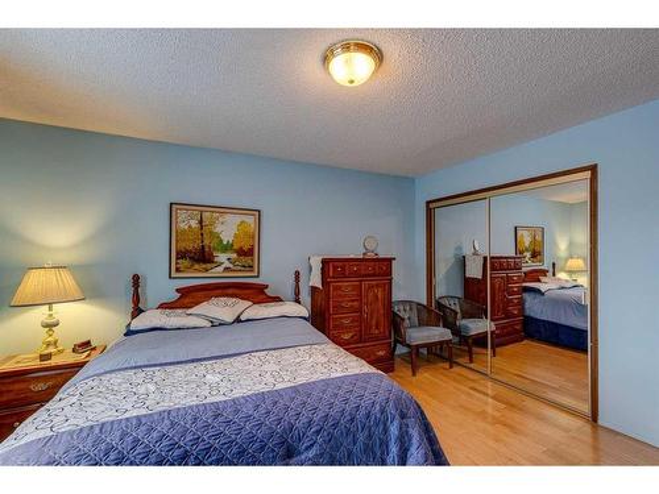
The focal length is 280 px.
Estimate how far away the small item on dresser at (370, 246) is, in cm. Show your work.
Edge pixels: (370, 235), (370, 257)
Actual span ≈ 28.0 cm
Apparent span = 257 - 235 = 22 px
Distance from the camera = focal length × actual span / apparent span = 280 × 28.0 / 22 = 356.4 cm
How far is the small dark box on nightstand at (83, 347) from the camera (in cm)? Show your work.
Edge pixels: (72, 350), (93, 344)
Actual span ≈ 17.7 cm
Apparent span = √((93 - 72)² + (350 - 344)²) = 22 px
Distance from the camera = focal length × actual span / apparent span = 280 × 17.7 / 22 = 225.3 cm
